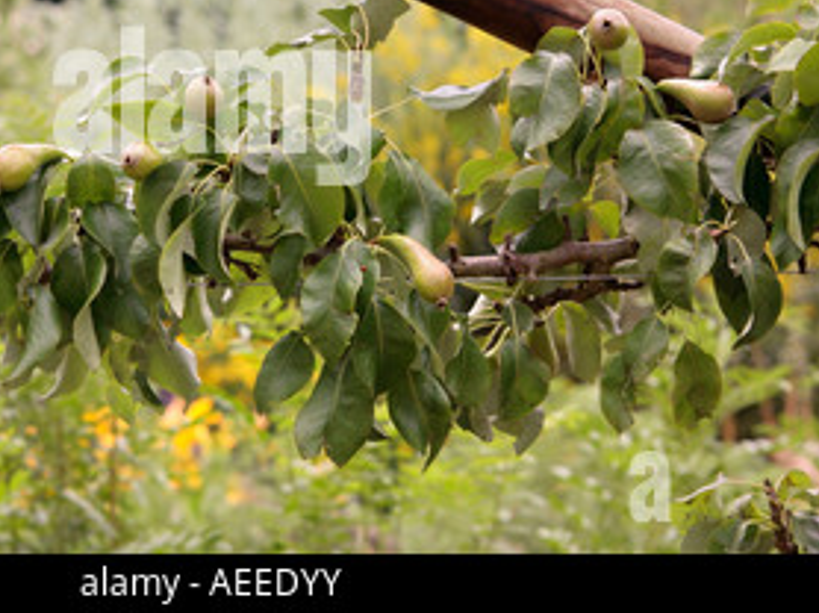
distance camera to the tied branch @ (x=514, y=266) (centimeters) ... 120.8
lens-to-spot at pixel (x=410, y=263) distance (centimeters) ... 111.9
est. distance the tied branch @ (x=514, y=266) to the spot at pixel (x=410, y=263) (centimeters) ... 11.2
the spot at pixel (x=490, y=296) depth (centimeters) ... 124.1
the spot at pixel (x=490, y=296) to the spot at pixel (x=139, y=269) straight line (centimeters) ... 22.6
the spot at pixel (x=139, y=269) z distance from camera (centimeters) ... 114.7
